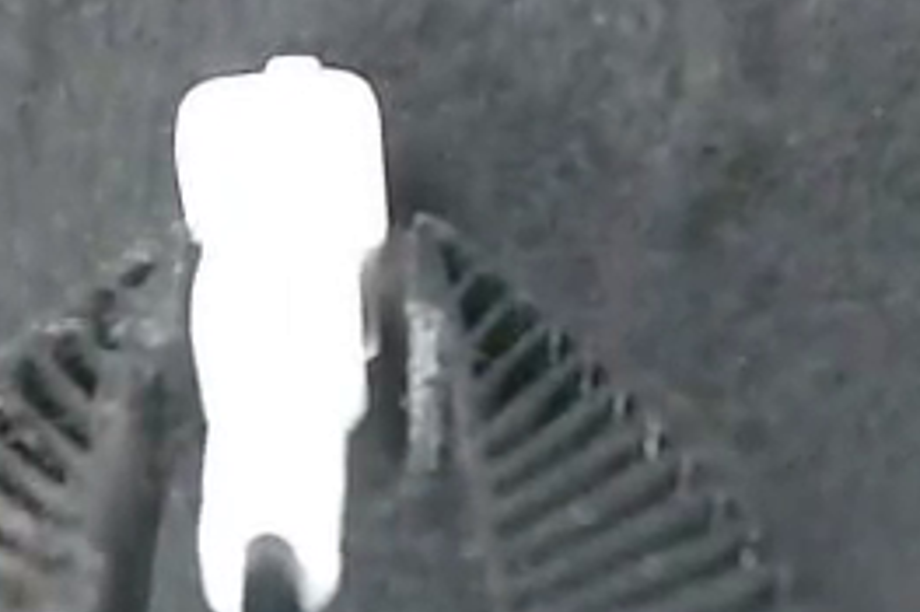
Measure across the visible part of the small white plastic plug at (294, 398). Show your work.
Actual size ~ 4.1 cm
Edges: (274, 61), (307, 606)
Size in the image = sqrt((307 - 274)**2 + (606 - 61)**2) = 546 px
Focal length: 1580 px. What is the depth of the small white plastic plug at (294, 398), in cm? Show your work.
Distance = focal length * actual size / size in the image = 1580 * 4.1 / 546 = 11.9 cm
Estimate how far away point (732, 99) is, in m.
0.13
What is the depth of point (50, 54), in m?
0.13
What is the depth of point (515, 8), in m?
0.13
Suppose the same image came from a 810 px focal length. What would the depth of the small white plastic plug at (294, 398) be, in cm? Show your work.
Distance = focal length * actual size / size in the image = 810 * 4.1 / 546 = 6.1 cm
